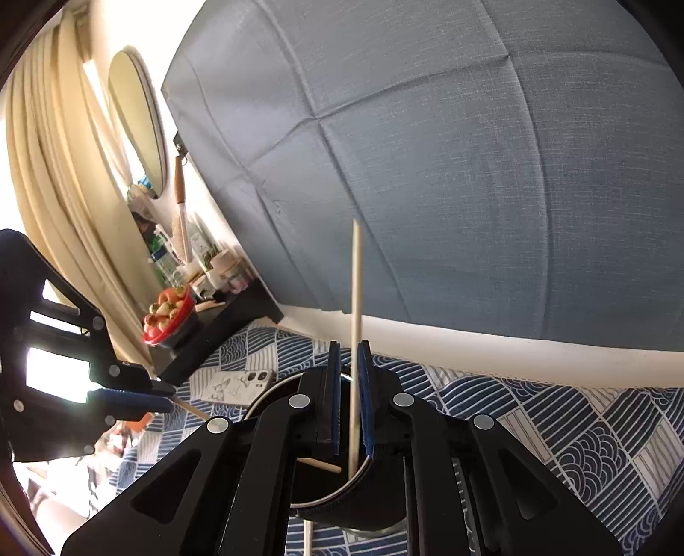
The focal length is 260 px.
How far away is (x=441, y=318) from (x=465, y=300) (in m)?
0.057

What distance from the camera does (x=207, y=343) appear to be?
21.35 inches

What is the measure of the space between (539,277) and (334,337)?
0.374 m

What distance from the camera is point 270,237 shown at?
472mm

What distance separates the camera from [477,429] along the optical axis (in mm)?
61

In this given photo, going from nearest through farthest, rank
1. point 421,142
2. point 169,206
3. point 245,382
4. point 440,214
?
point 421,142, point 440,214, point 245,382, point 169,206

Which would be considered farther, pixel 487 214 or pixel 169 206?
pixel 169 206

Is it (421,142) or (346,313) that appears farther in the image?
(346,313)

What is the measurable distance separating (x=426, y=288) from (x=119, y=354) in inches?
45.95

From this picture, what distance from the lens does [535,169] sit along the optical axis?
155 mm

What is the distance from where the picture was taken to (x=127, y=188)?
2.802 feet

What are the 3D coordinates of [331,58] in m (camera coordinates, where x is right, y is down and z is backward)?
(-0.009, -0.223, -0.189)

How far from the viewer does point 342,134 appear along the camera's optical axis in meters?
0.246

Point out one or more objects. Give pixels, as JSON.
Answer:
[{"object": "chopstick", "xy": [355, 299]}]

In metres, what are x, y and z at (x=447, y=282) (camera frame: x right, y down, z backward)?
(0.127, -0.002, -0.295)

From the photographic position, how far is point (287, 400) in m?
0.077

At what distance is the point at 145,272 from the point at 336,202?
1.017m

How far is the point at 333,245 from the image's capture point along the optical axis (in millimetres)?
378
